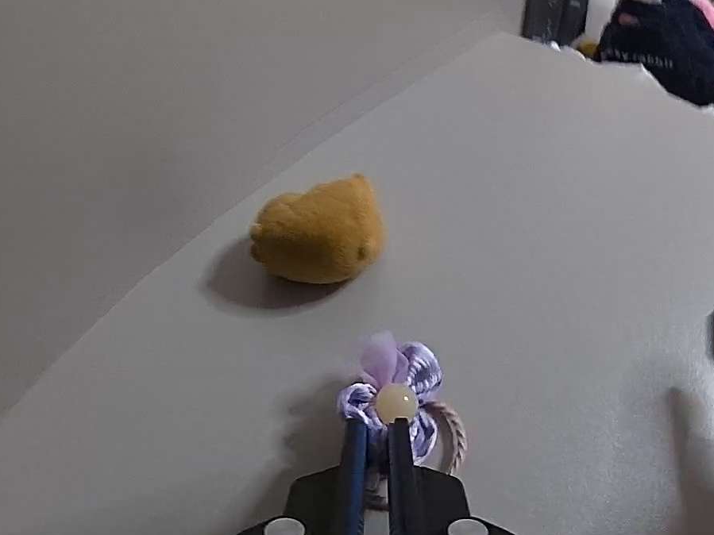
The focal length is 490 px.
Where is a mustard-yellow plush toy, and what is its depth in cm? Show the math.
Position in the image: (326, 234)
Opposite edges: (251, 254), (382, 219)
Apparent size = sqrt((382 - 251)^2 + (254 - 219)^2) = 136 px
True size: about 4.7 cm
Distance = focal length * true size / apparent size = 490 * 4.7 / 136 = 16.9 cm
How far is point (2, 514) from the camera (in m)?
0.118
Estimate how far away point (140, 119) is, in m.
0.139
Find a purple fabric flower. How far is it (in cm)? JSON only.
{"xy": [387, 363], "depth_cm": 13.2}
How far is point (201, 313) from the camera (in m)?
0.166
